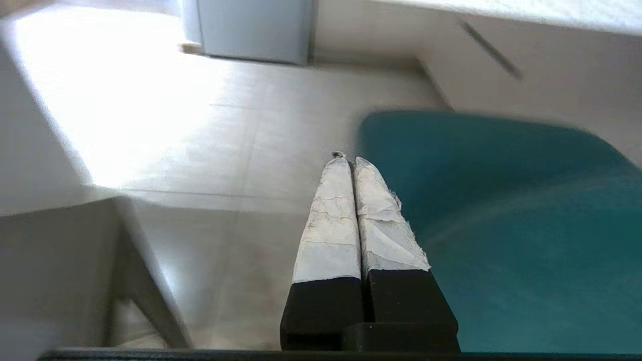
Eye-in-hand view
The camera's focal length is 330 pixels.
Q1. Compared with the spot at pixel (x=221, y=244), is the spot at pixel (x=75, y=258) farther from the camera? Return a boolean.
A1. false

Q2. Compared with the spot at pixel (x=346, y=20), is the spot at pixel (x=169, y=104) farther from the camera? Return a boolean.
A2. false

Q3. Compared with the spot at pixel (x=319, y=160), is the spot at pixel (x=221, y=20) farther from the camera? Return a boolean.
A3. true

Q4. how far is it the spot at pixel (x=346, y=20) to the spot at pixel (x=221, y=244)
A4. I'd say 1.6m.

